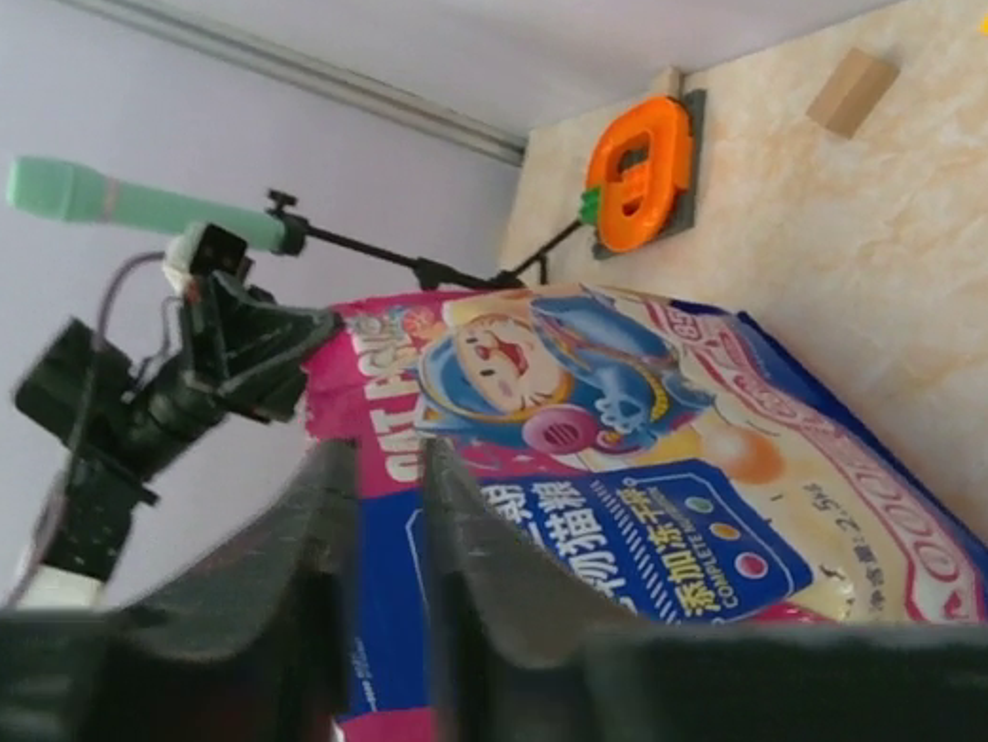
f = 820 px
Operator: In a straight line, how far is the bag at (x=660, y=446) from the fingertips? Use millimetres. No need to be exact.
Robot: 259 mm
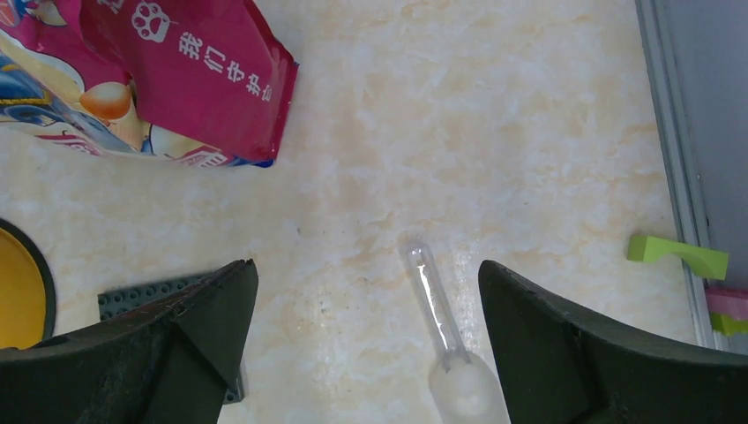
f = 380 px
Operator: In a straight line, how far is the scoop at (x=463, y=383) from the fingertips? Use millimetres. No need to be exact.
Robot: 278 mm
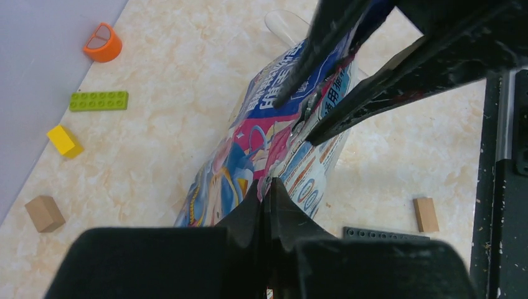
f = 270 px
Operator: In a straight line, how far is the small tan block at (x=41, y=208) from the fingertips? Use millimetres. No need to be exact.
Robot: 425 mm
